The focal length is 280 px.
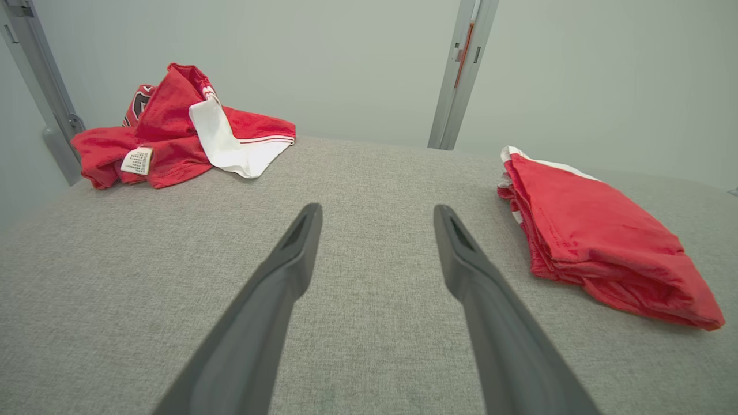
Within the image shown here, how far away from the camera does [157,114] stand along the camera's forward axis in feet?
0.950

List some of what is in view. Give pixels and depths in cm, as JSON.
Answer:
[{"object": "folded red garment", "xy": [600, 230], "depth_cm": 24.0}, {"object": "grey worktop", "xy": [132, 276], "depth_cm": 20.4}]

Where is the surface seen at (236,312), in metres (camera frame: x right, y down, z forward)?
(-0.030, 0.026, 0.063)

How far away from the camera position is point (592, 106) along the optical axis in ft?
2.307

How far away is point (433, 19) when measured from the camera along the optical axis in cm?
61.0

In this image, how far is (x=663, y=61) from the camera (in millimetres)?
638

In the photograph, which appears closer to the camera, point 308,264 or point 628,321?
point 308,264

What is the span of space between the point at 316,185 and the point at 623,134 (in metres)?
0.877

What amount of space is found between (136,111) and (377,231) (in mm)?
330

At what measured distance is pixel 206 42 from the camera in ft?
2.091

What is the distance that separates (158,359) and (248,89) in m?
0.672

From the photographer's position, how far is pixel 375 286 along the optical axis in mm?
216

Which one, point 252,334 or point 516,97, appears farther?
point 516,97

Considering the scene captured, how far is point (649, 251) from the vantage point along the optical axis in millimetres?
231

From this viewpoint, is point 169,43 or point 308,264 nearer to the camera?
point 308,264

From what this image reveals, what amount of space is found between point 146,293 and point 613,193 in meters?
0.430

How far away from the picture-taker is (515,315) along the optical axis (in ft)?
0.204

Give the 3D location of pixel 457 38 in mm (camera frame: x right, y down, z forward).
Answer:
(199, -360, 631)
